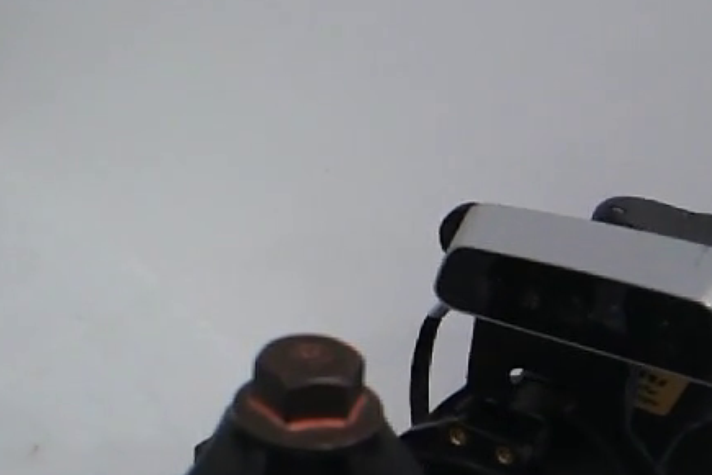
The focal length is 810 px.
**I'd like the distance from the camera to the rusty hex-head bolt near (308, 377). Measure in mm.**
101

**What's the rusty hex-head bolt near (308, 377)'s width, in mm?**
14

